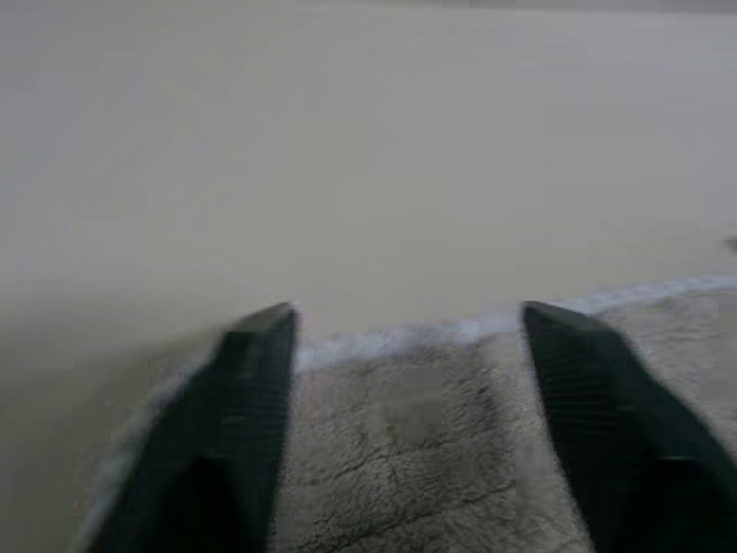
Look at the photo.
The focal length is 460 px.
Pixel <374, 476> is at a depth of 9 cm.
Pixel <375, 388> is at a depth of 11 cm.
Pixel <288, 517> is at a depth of 8 cm.
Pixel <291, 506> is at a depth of 9 cm.
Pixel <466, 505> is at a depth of 9 cm.
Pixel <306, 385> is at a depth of 10 cm.
